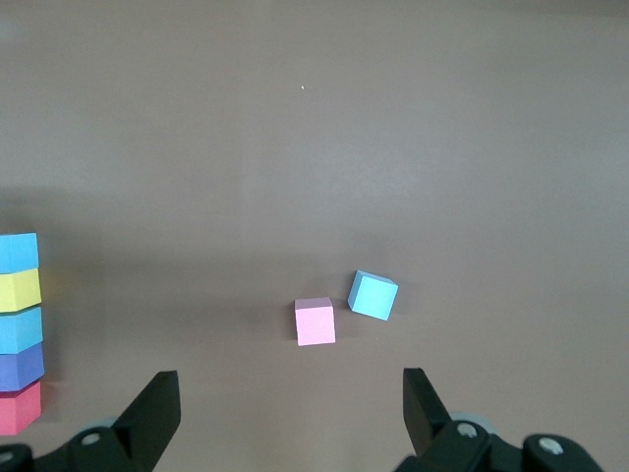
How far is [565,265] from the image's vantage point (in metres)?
0.67

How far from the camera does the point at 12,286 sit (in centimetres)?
58.5

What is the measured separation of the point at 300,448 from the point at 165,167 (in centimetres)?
55.1

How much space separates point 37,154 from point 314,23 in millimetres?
510

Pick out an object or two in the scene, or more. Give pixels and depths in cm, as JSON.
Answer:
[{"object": "loose pink block", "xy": [314, 321], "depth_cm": 60.8}, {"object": "loose blue block", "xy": [372, 293], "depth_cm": 61.1}]

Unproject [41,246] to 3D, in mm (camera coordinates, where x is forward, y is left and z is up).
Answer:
(640, 468, -15)

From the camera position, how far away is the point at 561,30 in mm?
639

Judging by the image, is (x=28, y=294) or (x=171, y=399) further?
(x=28, y=294)

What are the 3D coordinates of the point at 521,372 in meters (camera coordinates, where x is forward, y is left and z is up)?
(0.688, -0.373, -0.245)

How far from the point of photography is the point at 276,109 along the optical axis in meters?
0.63

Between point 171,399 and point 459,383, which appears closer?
point 171,399

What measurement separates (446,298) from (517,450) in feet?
1.96

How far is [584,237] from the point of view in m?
0.67

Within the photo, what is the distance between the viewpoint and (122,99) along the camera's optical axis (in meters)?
0.62

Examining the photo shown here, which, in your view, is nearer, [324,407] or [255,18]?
[255,18]

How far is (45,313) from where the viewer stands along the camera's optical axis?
0.65m

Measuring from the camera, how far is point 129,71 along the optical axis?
2.038 feet

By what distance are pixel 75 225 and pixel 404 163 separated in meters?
0.57
